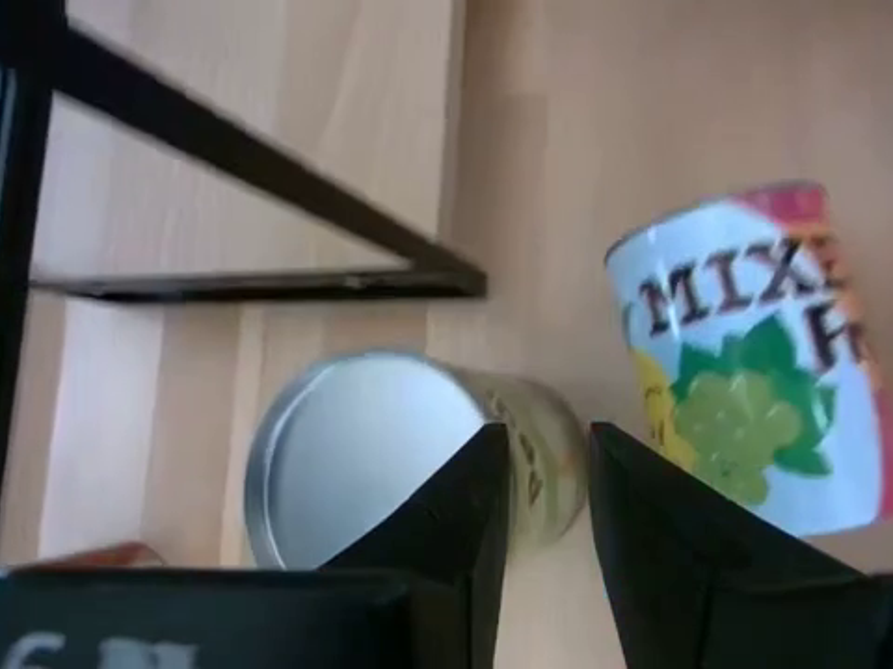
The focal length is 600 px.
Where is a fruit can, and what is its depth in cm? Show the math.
Pixel: (763, 391)
Endpoints: (645, 405), (864, 338)
Size in pixels = sqrt((864 - 645)^2 + (405 - 338)^2) = 229 px
Actual size ≈ 5.7 cm
Depth = focal length * actual size / size in pixels = 600 * 5.7 / 229 = 14.9 cm
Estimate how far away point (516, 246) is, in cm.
23.6
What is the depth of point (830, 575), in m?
0.056
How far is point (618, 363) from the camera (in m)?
0.218
